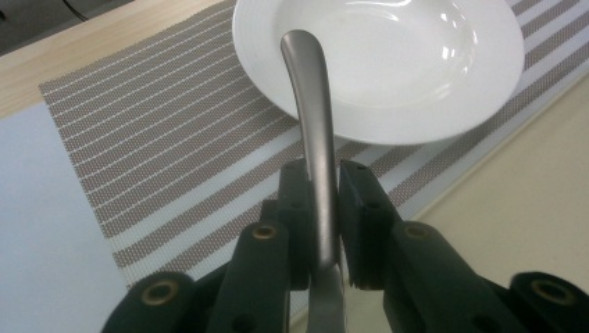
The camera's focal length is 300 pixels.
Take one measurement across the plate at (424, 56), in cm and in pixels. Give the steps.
Physical span ~ 18.4 cm
Edges: (246, 72), (520, 72)
Apparent span = 520 - 246 = 274 px
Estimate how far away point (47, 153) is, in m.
0.211
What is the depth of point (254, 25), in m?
0.224
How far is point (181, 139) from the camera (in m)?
0.216
